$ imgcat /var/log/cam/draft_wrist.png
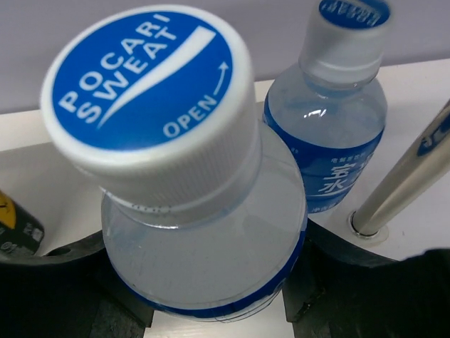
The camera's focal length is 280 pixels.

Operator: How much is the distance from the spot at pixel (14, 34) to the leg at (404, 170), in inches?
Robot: 19
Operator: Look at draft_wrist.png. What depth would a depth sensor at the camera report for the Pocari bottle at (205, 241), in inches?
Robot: 3
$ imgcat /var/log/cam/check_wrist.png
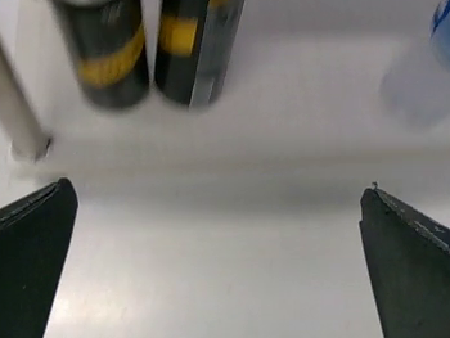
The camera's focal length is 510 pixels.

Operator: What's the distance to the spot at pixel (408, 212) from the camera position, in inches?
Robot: 5
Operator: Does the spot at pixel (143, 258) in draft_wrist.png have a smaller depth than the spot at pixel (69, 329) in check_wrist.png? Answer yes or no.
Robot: yes
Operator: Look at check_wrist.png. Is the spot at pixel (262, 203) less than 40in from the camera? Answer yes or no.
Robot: yes
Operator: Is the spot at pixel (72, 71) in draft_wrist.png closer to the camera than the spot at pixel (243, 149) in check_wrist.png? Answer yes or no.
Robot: yes
